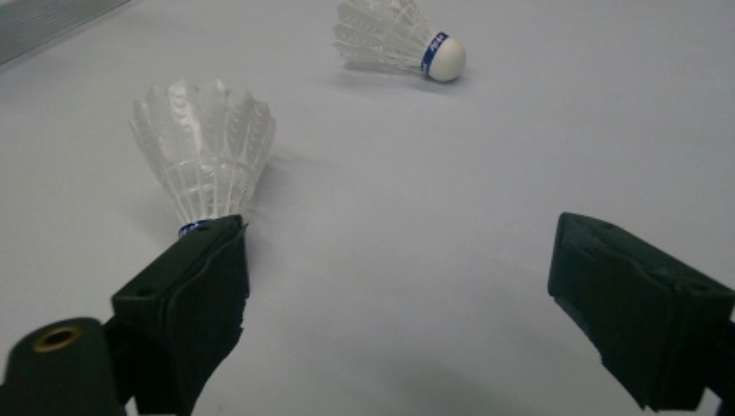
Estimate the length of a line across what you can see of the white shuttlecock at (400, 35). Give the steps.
True size ≈ 7.8 cm
Opposite edges: (338, 22), (464, 49)
Size in the image = √((464 − 338)² + (49 − 22)²) = 129 px
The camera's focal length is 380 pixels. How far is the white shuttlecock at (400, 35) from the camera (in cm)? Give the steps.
Depth = focal length × true size ÷ size in the image = 380 × 7.8 ÷ 129 = 23.0 cm
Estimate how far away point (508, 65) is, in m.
0.252
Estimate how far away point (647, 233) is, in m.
0.159
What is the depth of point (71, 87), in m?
0.277
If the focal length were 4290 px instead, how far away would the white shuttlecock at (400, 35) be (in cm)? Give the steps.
Depth = focal length × true size ÷ size in the image = 4290 × 7.8 ÷ 129 = 259.4 cm
